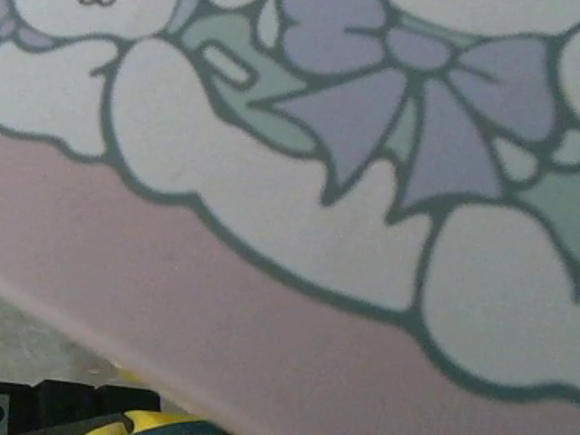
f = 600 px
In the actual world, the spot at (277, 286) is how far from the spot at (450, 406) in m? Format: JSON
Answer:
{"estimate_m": 0.020}
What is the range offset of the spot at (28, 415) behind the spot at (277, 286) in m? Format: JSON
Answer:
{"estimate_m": 0.117}
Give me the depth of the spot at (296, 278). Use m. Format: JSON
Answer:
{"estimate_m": 0.062}
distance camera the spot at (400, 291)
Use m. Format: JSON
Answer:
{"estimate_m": 0.061}
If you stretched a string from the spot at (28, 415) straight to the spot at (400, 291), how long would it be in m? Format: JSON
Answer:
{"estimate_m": 0.160}
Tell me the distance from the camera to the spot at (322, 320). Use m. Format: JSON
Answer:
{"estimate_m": 0.061}
